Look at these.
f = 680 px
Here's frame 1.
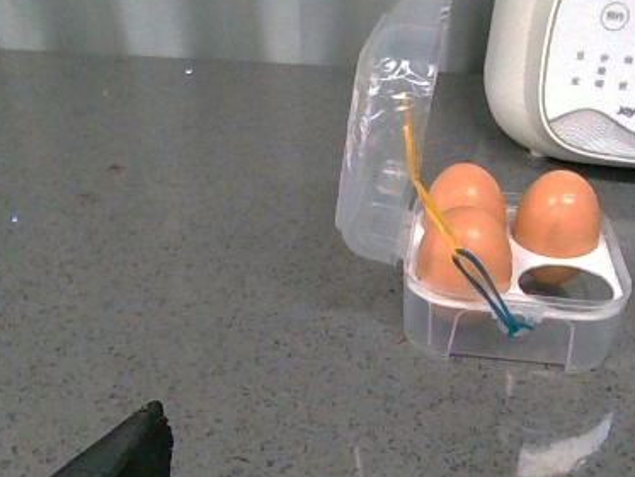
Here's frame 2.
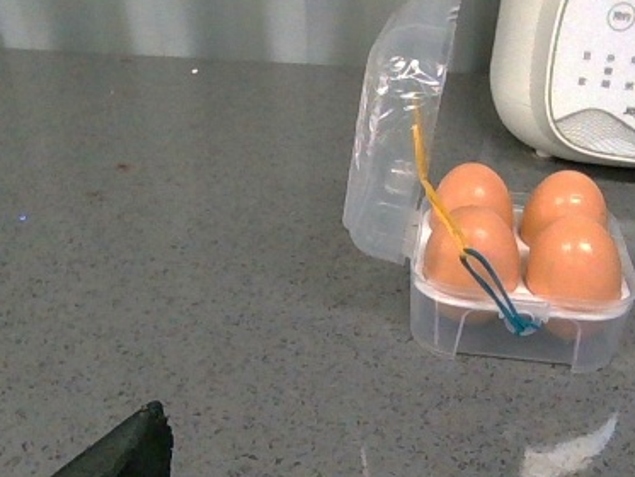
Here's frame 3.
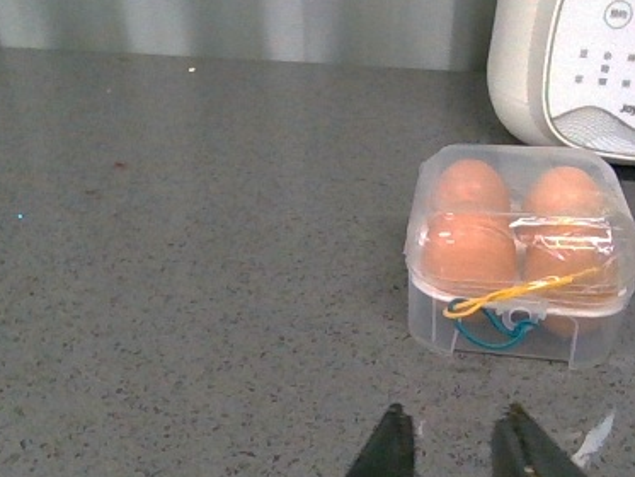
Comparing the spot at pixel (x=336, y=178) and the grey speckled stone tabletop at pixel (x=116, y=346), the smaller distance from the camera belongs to the grey speckled stone tabletop at pixel (x=116, y=346).
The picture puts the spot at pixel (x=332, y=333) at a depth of 32.1 centimeters.
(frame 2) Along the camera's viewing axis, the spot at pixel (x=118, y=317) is 33.6 centimeters out.
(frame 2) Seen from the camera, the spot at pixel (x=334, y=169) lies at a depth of 49.7 centimeters.
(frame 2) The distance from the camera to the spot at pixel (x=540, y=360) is 29.5 centimeters.
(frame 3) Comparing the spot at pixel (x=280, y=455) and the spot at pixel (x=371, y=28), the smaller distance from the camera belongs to the spot at pixel (x=280, y=455).
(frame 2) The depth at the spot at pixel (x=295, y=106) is 62.5 centimeters.
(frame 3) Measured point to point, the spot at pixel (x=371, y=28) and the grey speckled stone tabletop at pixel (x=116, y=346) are 50.2 centimeters apart.
